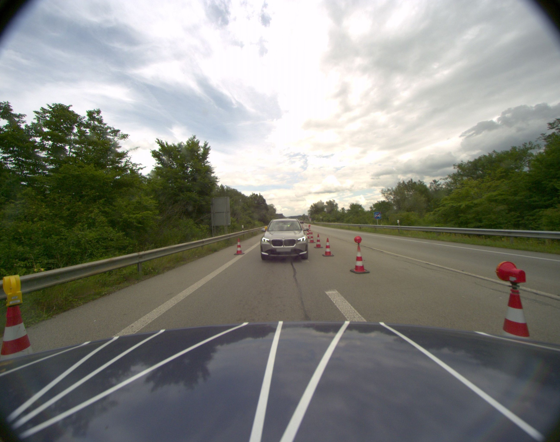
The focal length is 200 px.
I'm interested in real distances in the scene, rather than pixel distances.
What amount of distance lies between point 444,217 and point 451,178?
2460 inches

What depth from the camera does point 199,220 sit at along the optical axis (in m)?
17.6

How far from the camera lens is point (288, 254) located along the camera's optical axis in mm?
6773

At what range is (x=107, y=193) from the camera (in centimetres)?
769

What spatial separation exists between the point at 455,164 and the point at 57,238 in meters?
92.4

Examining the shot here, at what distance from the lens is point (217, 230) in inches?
717

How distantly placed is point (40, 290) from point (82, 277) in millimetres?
674

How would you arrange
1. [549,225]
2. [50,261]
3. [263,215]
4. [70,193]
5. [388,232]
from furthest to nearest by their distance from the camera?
[263,215] → [388,232] → [549,225] → [70,193] → [50,261]

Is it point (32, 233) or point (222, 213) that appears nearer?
point (32, 233)

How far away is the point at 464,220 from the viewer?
14999 mm

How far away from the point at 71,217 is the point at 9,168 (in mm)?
2505

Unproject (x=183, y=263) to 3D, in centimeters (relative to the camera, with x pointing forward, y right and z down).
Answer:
(800, -398, 164)

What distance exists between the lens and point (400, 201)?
45.0 m

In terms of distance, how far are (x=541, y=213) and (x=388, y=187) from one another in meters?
35.7

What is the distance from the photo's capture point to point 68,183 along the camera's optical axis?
742cm

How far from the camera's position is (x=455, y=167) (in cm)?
6702

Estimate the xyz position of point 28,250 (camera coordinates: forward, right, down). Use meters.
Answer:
(6.16, -7.91, 0.85)

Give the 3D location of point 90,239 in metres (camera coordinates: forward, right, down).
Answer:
(5.93, -5.75, 0.50)

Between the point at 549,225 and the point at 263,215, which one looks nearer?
the point at 549,225

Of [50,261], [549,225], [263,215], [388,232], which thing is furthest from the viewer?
[263,215]

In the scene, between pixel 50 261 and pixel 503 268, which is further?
pixel 503 268

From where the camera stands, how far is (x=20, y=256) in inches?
193

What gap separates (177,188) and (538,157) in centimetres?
2497
